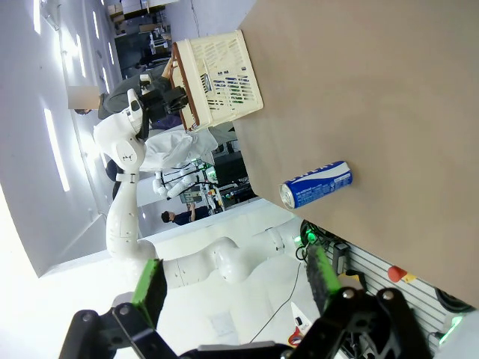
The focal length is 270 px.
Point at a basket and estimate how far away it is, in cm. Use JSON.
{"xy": [212, 66], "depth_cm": 70.3}
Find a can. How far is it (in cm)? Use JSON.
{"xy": [319, 182], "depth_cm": 46.2}
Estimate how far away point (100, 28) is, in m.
5.247
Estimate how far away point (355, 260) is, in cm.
78.6
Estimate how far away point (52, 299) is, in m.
1.183
